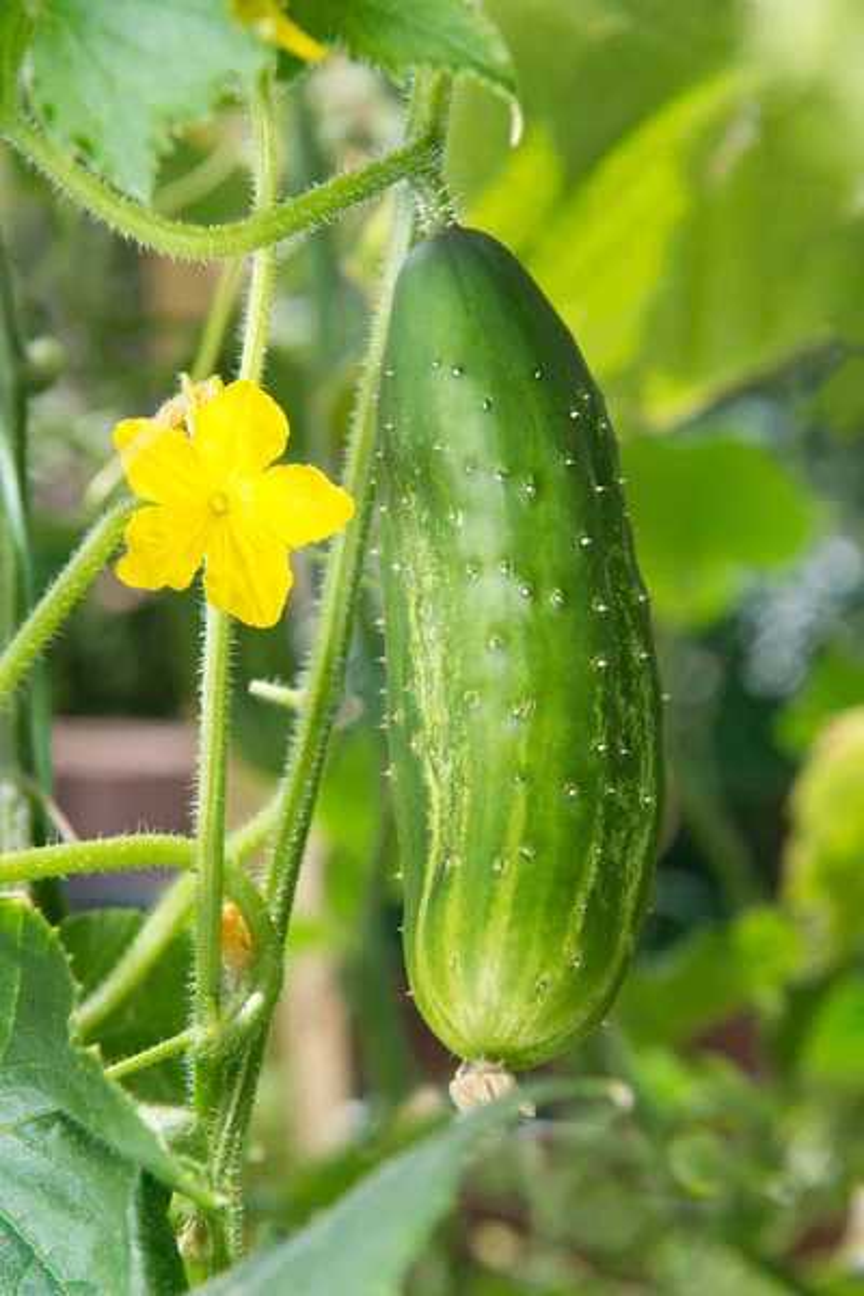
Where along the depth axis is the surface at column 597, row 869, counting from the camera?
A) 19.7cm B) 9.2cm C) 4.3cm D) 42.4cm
D
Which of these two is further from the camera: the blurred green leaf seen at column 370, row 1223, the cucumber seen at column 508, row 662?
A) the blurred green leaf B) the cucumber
B
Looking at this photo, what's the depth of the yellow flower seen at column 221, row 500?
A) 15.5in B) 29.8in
A
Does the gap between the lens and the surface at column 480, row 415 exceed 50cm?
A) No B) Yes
A
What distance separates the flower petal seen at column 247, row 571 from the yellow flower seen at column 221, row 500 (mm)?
12mm.
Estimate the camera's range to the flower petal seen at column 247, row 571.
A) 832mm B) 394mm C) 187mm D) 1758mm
B
